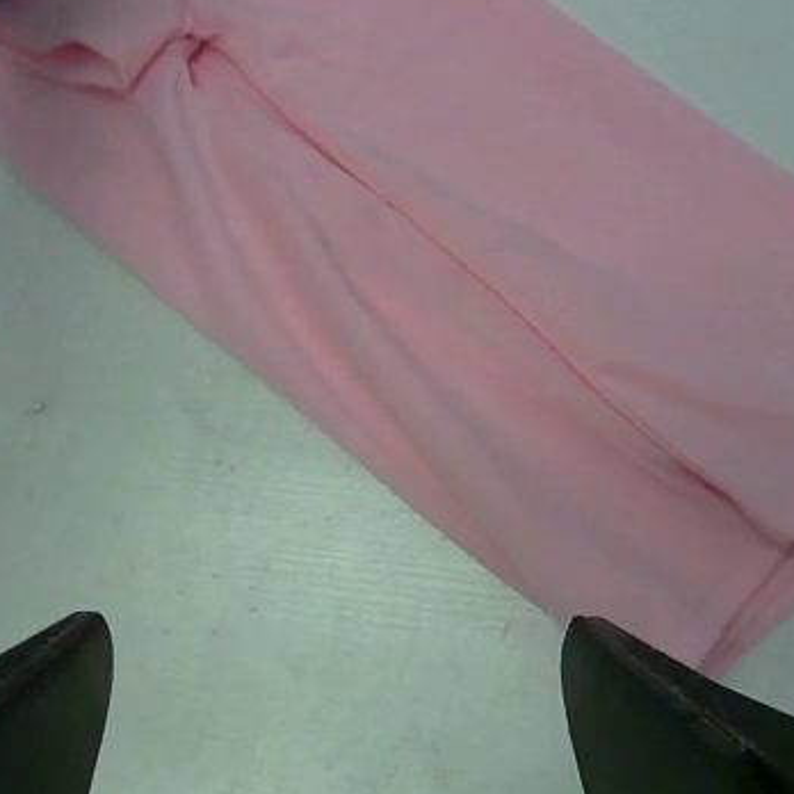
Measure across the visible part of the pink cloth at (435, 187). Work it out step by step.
Physical size: about 21.7 cm
Edges: (283, 393), (563, 15)
Apparent size = sqrt((563 - 283)^2 + (393 - 15)^2) = 470 px
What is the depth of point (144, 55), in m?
0.462
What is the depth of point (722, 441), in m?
0.361
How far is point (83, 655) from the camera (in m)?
0.135
